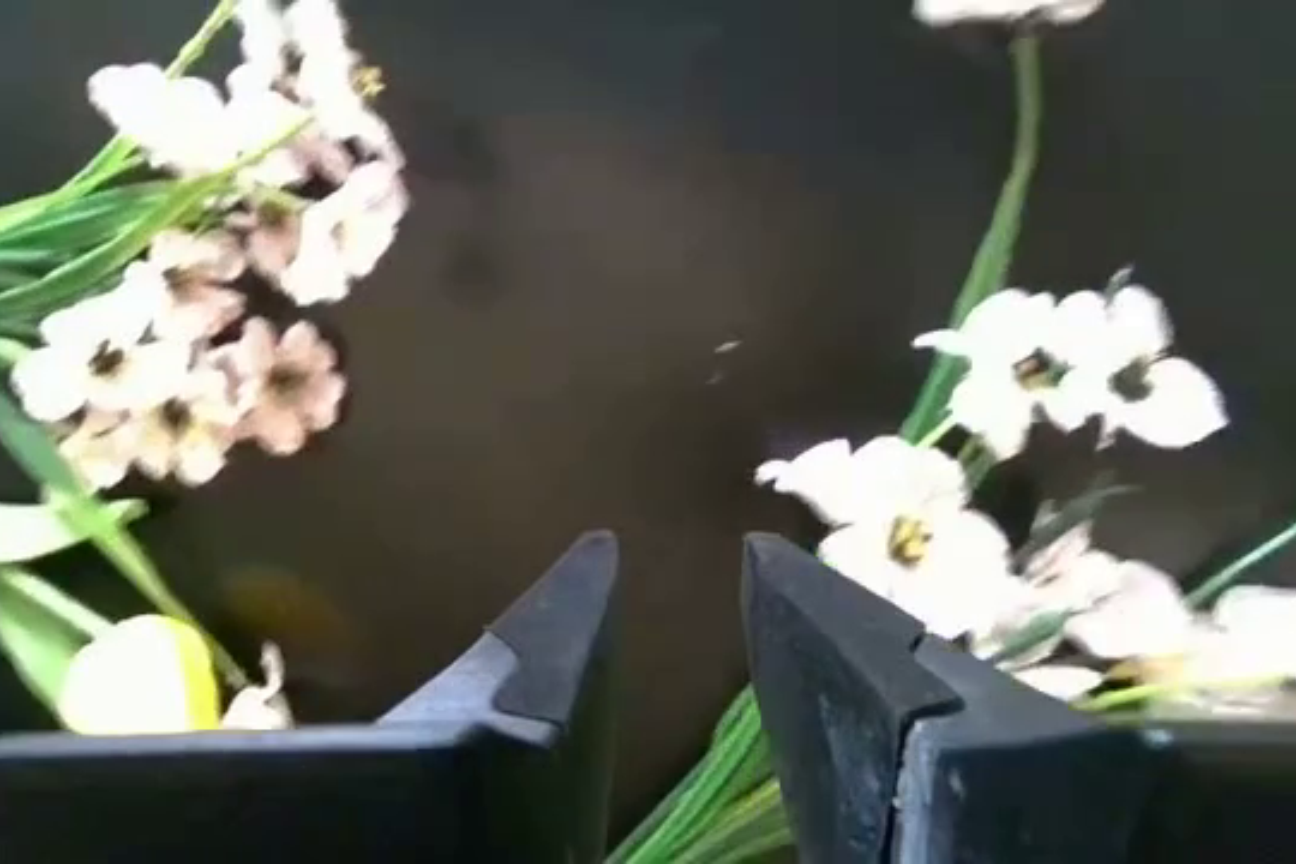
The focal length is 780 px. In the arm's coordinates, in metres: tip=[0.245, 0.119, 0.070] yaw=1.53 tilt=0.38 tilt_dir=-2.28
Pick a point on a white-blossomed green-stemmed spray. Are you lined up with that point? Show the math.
White-blossomed green-stemmed spray: pixel (1002, 404)
Going straight down, the gripper lands at: (762, 474)
Offset right in the image ≈ 0.046 m
Offset up in the image ≈ 0.019 m
Image right, in the arm's axes = (cos(yaw), sin(yaw)) = (cos(1.53), sin(1.53)) = (0.041, 0.999)
Image up, in the arm's axes = (-sin(yaw), cos(yaw)) = (-0.999, 0.041)
Move = offset right × image right + offset up × image up = 0.046 × (0.041, 0.999) + 0.019 × (-0.999, 0.041) = (-0.017, 0.047) m
Goal = tip + move = (0.245, 0.119) + (-0.017, 0.047) = (0.228, 0.166) m
Length of the move = √((-0.017)² + 0.047²) = 0.050 m
Lined up (within 0.02 m)? 0.050 ≥ 0.02, so no
